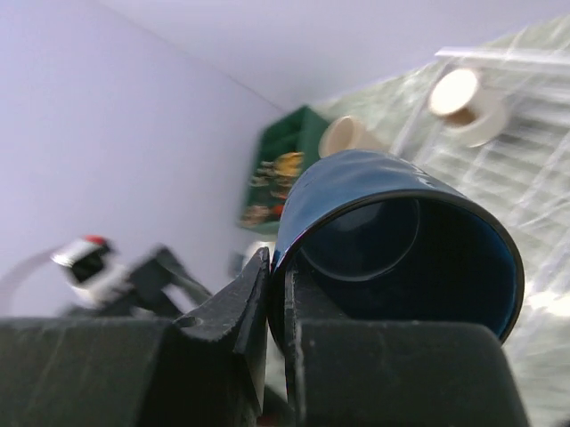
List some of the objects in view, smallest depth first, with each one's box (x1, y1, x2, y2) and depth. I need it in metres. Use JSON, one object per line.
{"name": "white dish rack", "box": [391, 48, 570, 361], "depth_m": 0.470}
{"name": "beige cup", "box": [319, 116, 384, 157], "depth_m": 0.648}
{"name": "green box", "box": [239, 106, 330, 235], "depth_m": 0.923}

